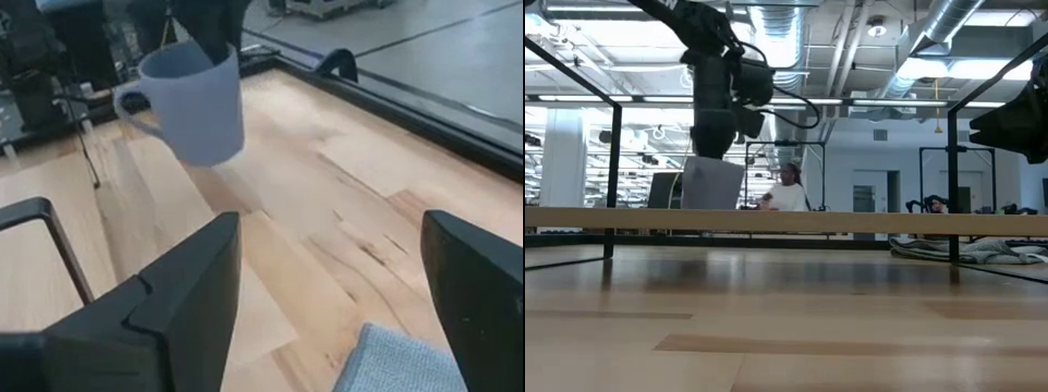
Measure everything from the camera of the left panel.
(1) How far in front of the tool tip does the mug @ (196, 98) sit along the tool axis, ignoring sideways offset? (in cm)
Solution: about 31.9 cm
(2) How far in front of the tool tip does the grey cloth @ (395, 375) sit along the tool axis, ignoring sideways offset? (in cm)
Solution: about 9.6 cm
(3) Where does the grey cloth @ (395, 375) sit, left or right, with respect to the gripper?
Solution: right
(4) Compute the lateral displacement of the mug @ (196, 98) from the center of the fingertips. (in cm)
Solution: 8.8 cm left
